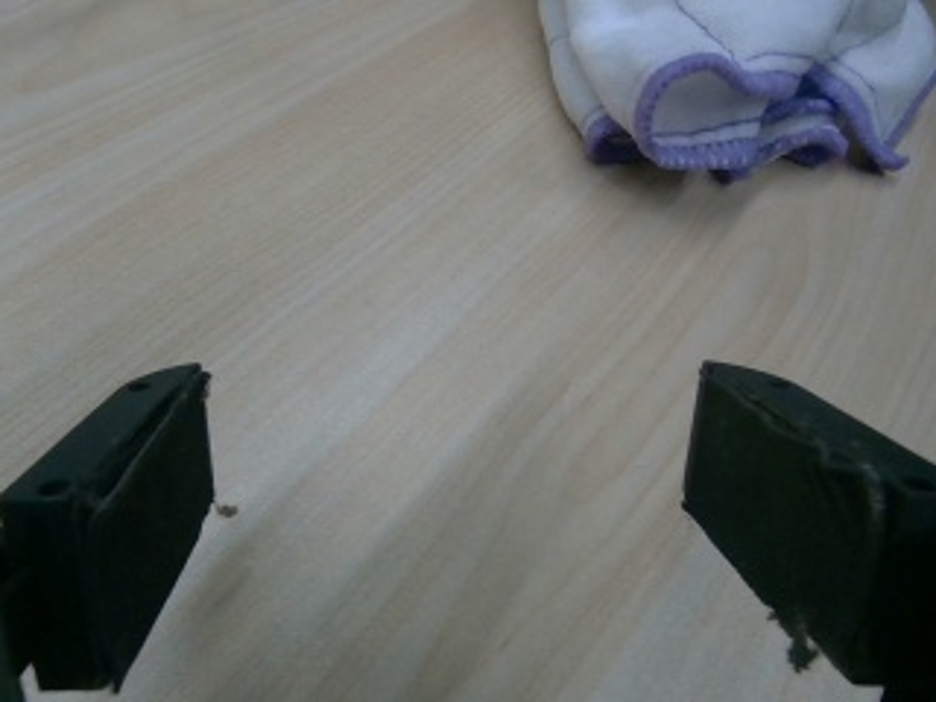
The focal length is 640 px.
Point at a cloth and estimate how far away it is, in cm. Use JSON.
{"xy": [741, 74], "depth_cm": 15.7}
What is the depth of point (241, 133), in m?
0.174
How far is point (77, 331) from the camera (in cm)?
13.5
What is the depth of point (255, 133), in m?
0.175
